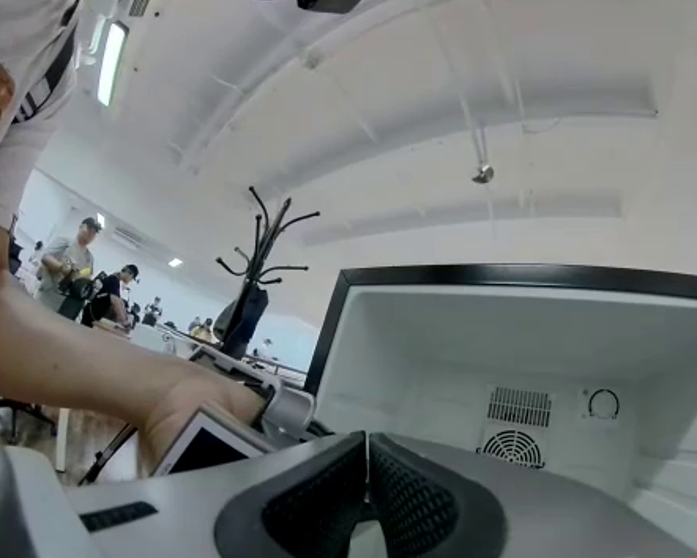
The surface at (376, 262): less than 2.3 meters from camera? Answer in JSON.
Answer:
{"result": false}
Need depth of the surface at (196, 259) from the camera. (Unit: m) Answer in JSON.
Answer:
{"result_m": 6.29}
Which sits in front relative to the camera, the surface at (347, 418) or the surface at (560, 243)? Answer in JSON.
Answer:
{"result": "surface at (347, 418)"}
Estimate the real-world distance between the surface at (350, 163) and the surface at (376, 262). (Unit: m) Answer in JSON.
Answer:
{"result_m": 2.53}
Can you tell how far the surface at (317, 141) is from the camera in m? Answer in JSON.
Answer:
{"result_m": 3.20}
